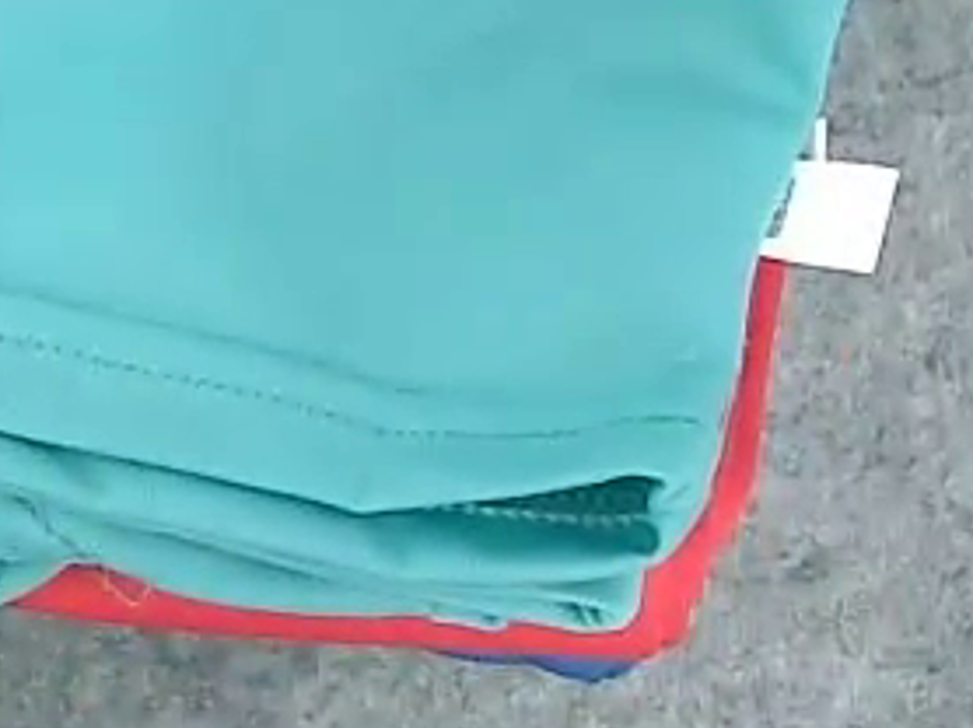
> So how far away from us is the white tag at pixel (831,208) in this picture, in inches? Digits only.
7.6
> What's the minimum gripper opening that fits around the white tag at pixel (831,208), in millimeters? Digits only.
12
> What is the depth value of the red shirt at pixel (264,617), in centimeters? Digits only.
22.9
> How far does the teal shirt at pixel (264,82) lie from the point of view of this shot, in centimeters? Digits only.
19.1
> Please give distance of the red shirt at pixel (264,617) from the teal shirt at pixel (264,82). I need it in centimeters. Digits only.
7.6
